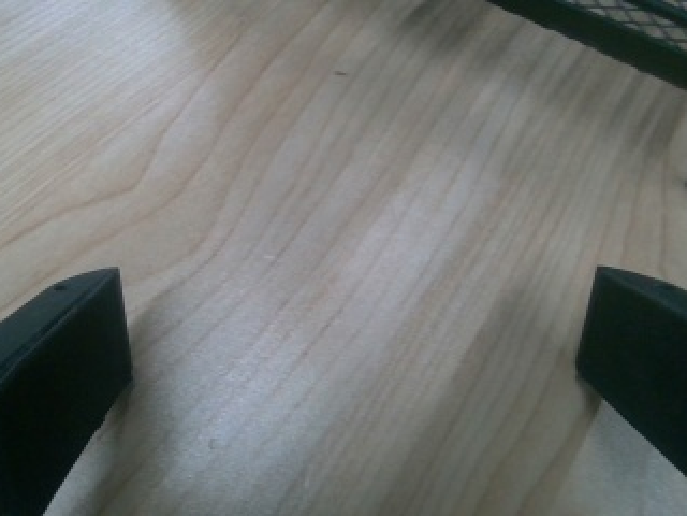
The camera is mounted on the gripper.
- the depth at pixel (400, 357)? A rough figure will do.
- 0.10 m
- Could you estimate how far pixel (396, 474) is from the camera? A rough figure will do.
- 0.09 m
- What's the range from the camera to pixel (18, 201)? A rough figure will do.
- 0.11 m
- Guess how far pixel (527, 304) is from the lens. A rough figure will do.
- 0.11 m
- dist pixel (527, 304) to pixel (18, 201)? A rough figure will do.
- 0.12 m
- Work out how far pixel (288, 452) is from the camera's viewpoint. A rough figure will do.
- 0.09 m
- Is pixel (189, 235) less than 0.05 m out from the lens? (Y/N)
- N
- i need the depth for pixel (542, 484)
A rough figure will do.
- 0.09 m
